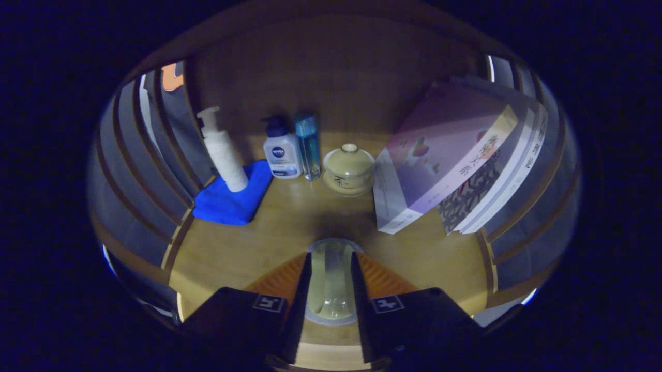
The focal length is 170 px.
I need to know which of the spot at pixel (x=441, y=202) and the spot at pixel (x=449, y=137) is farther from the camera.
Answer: spot at pixel (x=441, y=202)
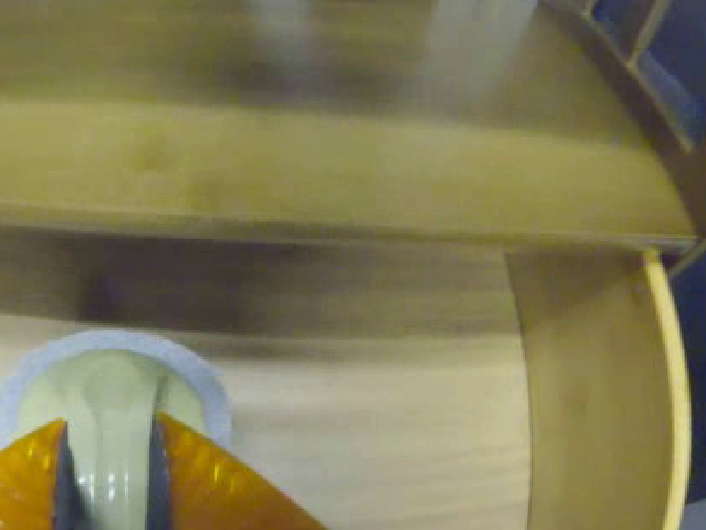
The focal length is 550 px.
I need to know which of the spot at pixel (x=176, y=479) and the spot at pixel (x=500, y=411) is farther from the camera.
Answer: spot at pixel (x=500, y=411)
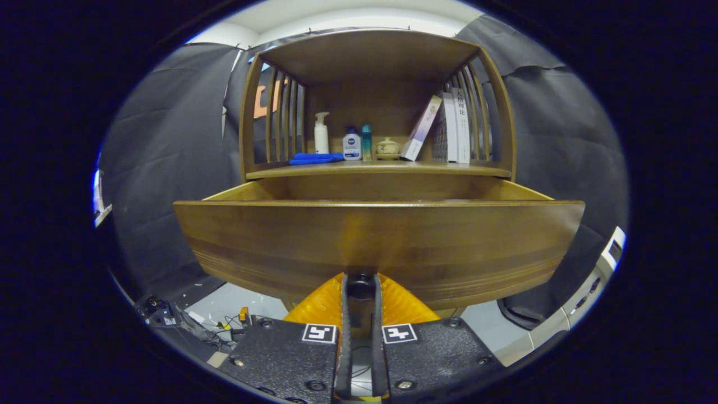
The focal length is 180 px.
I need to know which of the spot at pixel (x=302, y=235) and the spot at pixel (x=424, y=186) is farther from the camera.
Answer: spot at pixel (x=424, y=186)
